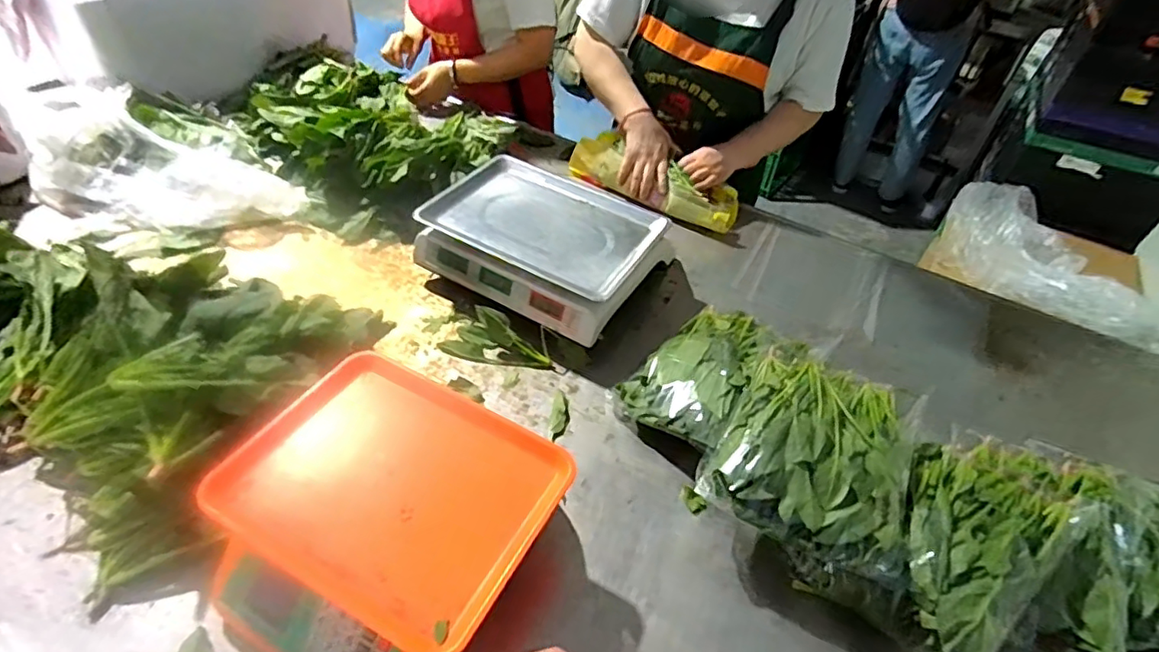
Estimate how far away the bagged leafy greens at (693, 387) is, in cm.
83.4
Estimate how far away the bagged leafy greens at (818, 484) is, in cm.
68.2
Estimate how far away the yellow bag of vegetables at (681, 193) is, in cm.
118.2
